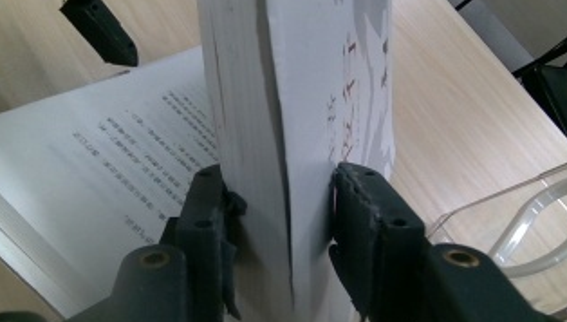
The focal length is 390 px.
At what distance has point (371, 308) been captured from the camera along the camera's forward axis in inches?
3.13

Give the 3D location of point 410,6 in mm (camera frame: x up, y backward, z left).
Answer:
(164, -432, -134)

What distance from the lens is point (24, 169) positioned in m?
0.139

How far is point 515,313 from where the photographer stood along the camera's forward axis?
5.7 centimetres

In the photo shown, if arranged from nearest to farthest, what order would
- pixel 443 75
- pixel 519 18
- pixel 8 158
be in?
pixel 8 158, pixel 443 75, pixel 519 18

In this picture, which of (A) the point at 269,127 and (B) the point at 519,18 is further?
(B) the point at 519,18

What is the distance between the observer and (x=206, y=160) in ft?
0.627

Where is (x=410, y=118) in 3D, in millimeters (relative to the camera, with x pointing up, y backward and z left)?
(37, -354, -110)

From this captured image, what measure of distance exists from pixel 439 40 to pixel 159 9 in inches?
11.38

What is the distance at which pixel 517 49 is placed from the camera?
171.7 centimetres

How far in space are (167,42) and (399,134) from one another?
0.201m

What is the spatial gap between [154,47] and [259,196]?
8.94 inches

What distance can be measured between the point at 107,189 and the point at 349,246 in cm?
10.8

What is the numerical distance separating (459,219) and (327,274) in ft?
0.823

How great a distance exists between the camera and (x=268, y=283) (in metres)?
0.090

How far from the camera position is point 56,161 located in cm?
14.8

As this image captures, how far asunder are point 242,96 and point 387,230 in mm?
37

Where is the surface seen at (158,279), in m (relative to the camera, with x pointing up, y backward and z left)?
(-0.019, -0.060, 0.020)

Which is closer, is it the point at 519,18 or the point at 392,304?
the point at 392,304

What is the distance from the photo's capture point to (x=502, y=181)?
0.368m

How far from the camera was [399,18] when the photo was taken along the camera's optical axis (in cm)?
41.3

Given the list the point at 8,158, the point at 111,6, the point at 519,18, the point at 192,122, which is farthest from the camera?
the point at 519,18
